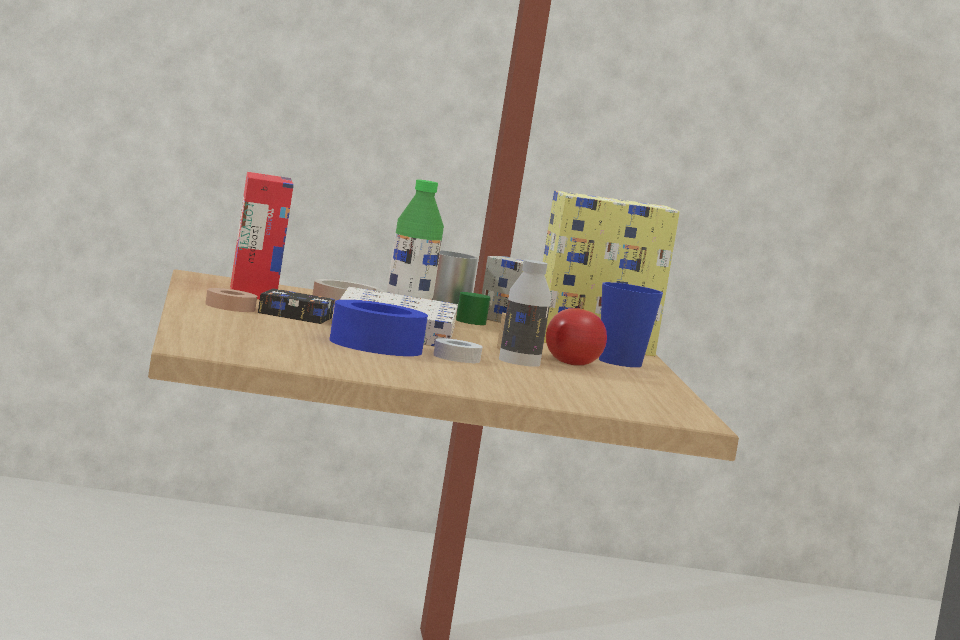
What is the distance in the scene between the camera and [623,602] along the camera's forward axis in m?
5.754

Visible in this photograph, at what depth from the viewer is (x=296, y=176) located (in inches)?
236.49

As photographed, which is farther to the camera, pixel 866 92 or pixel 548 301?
pixel 866 92

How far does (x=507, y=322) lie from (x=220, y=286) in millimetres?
487

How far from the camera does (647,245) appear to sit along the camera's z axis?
352.4 cm

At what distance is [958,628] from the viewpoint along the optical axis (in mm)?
4743

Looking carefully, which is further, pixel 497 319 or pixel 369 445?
pixel 369 445

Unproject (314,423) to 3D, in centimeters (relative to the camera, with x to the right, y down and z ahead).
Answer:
(-38.5, 24.1, 609.2)

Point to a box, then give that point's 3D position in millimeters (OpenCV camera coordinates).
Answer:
(606, 251), at (170, -92, 3511)

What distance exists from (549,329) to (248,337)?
0.413 meters

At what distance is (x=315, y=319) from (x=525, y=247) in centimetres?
276.2

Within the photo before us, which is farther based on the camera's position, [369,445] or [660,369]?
[369,445]

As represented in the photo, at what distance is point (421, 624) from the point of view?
17.072 feet

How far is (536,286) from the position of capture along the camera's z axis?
3255 millimetres

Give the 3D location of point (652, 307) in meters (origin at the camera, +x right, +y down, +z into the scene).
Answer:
(0.224, -0.016, 3.393)

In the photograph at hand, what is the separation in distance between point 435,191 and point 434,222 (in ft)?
0.142

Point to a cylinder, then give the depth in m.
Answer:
(473, 308), 3.580 m

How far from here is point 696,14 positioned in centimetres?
604.7

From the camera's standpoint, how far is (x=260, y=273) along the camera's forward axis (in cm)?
348.1
